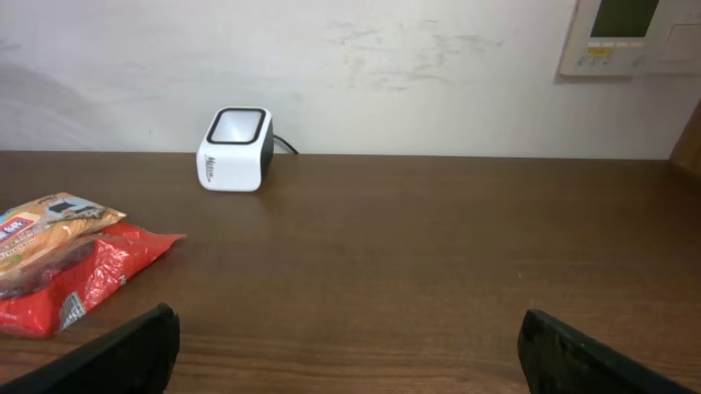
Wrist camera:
How far across, left or right, is the yellow printed snack bag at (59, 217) from the jaws?
A: left: 30.3 centimeters
B: right: 30.3 centimeters
=> A
How far must I push the gripper forward so the fingertips line up with the yellow printed snack bag?
A: 16.9 centimeters
B: 25.1 centimeters
C: 11.4 centimeters
D: 37.4 centimeters
=> B
